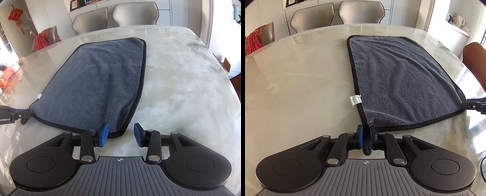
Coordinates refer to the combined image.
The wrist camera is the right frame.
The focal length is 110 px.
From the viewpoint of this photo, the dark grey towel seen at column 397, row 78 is 24 centimetres away.
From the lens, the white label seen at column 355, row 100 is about 20 centimetres away.
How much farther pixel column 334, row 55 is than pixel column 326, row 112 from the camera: 11 centimetres.
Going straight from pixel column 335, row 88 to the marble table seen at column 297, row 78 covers 11 centimetres.
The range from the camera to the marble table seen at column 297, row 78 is 24 centimetres.
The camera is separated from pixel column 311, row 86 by 22 centimetres.
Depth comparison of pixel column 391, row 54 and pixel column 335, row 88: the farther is pixel column 391, row 54.
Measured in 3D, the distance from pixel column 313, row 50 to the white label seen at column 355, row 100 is 26 centimetres.
